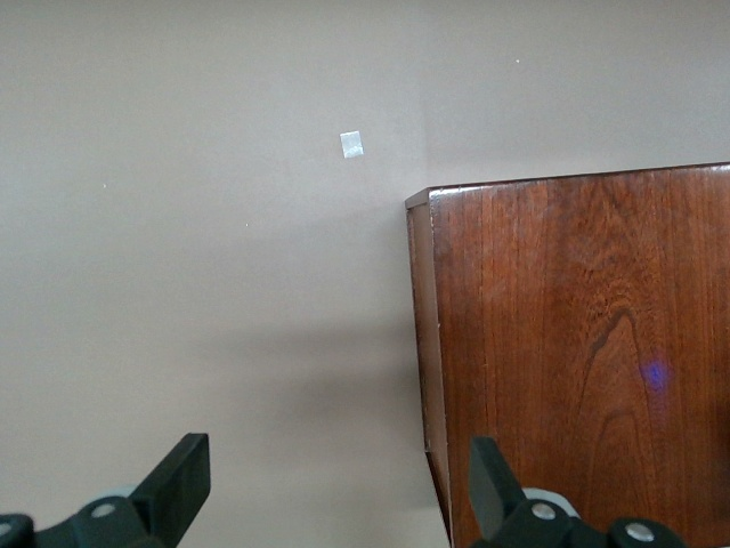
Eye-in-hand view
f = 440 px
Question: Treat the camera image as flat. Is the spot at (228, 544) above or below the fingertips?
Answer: Below.

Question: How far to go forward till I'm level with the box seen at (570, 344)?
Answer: About 8.1 inches.

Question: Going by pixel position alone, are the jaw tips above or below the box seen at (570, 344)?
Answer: Below.

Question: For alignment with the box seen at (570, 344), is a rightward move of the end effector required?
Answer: Yes.

